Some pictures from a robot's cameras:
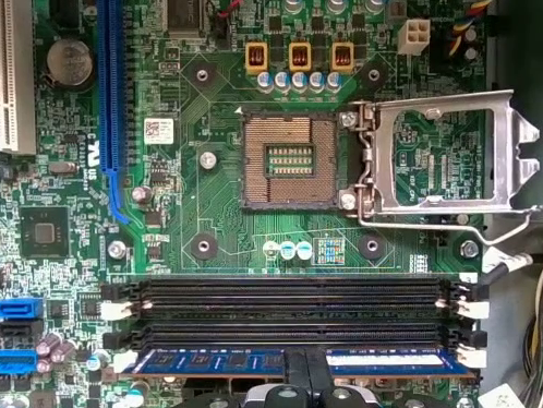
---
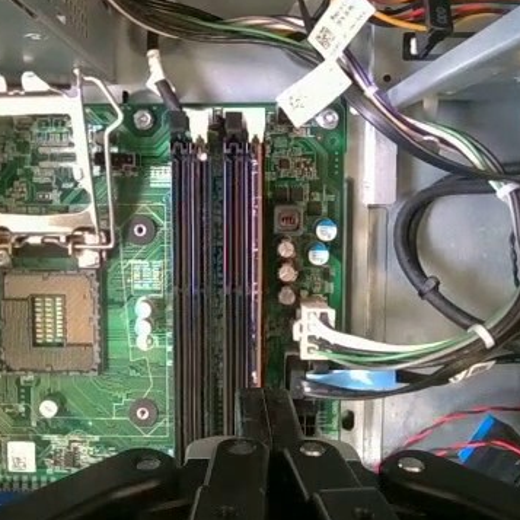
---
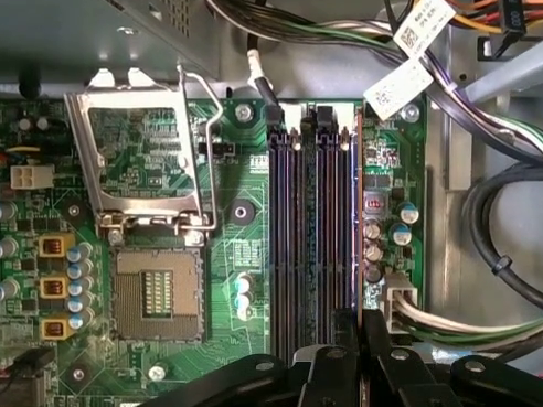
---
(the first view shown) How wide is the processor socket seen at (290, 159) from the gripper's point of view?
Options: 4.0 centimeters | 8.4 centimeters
4.0 centimeters
